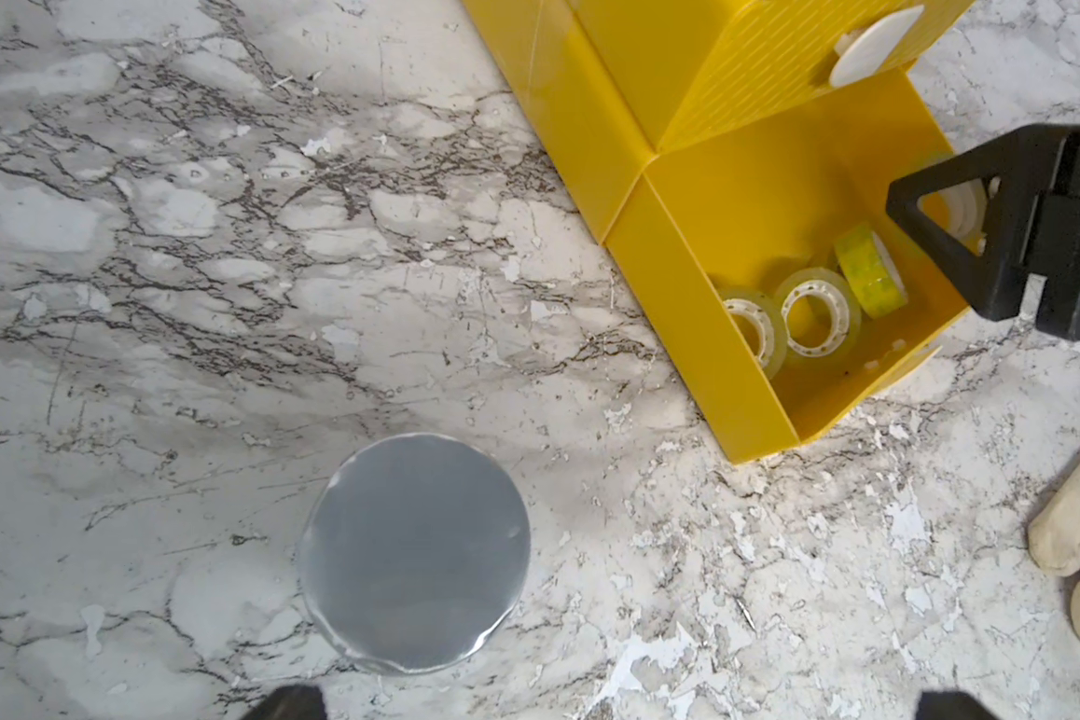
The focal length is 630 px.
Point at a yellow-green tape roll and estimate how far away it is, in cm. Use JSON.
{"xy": [862, 253], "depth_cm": 31.0}
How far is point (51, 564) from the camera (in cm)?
21.2
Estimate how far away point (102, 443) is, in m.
0.227
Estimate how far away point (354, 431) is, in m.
0.257
